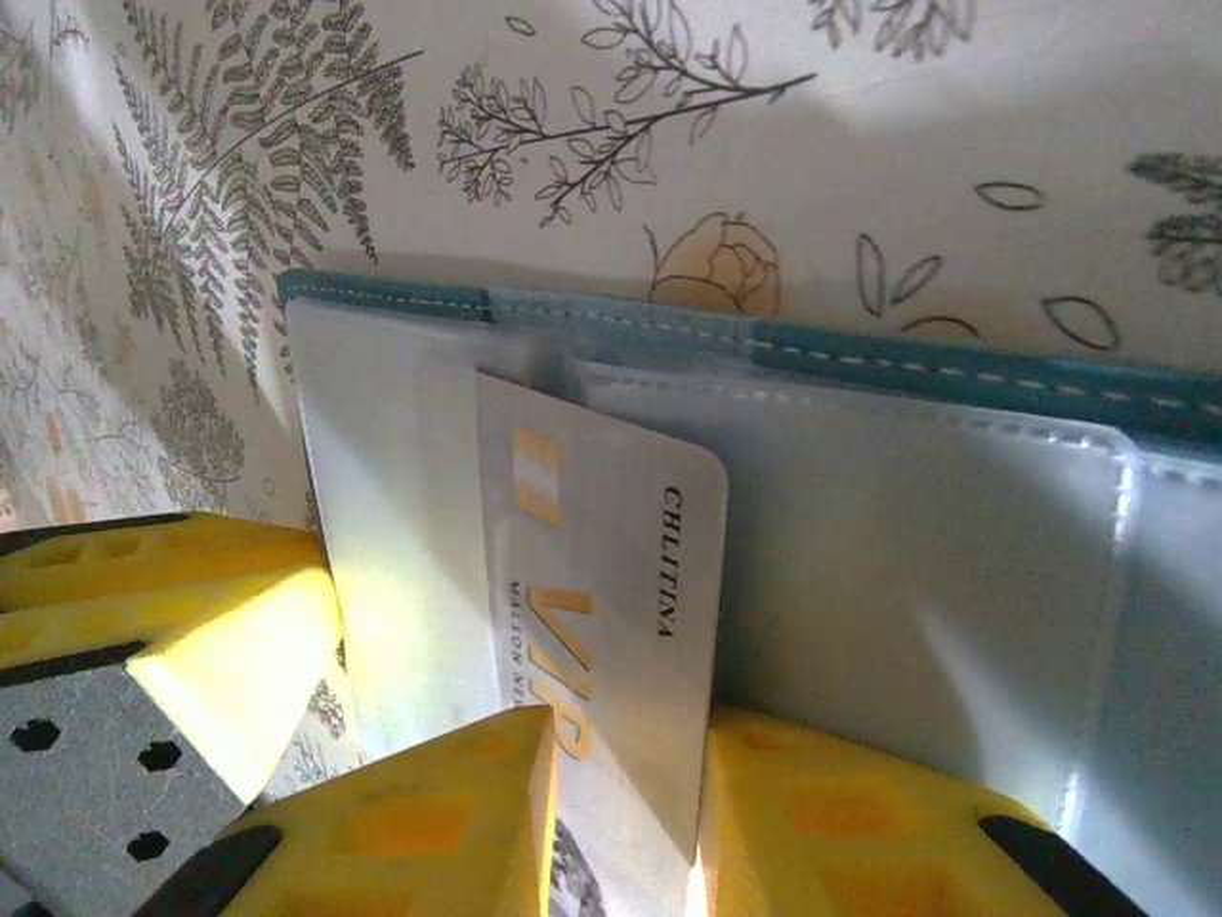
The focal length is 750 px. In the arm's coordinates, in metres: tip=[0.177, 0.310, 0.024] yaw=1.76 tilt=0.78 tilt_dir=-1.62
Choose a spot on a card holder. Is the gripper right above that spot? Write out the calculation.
Card holder: pixel (974, 587)
Spot straight below the gripper: (626, 742)
Offset right in the picture ≈ 0.035 m
Offset up in the picture ≈ 0.030 m
Picture right, in the arm's axes = (cos(yaw), sin(yaw)) = (cos(1.76), sin(1.76)) = (-0.188, 0.982)
Picture up, in the arm's axes = (-sin(yaw), cos(yaw)) = (-0.982, -0.188)
Move = offset right × picture right + offset up × picture up = 0.035 × (-0.188, 0.982) + 0.030 × (-0.982, -0.188) = (-0.036, 0.029) m
Target = tip + move = (0.177, 0.310) + (-0.036, 0.029) = (0.141, 0.339) m
Distance to move = √((-0.036)² + 0.029²) = 0.046 m
Lined up (within 0.02 m)? 0.046 ≥ 0.02, so no
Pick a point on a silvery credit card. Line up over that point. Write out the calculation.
Silvery credit card: pixel (604, 511)
Spot straight below the gripper: (626, 742)
Offset right in the picture ≈ -0.002 m
Offset up in the picture ≈ 0.031 m
Picture right, in the arm's axes = (cos(yaw), sin(yaw)) = (cos(1.76), sin(1.76)) = (-0.188, 0.982)
Picture up, in the arm's axes = (-sin(yaw), cos(yaw)) = (-0.982, -0.188)
Move = offset right × picture right + offset up × picture up = -0.002 × (-0.188, 0.982) + 0.031 × (-0.982, -0.188) = (-0.030, -0.008) m
Target = tip + move = (0.177, 0.310) + (-0.030, -0.008) = (0.147, 0.302) m
Distance to move = √((-0.030)² + (-0.008)²) = 0.031 m
Lined up to begin with (within 0.02 m)? 0.031 ≥ 0.02, so no
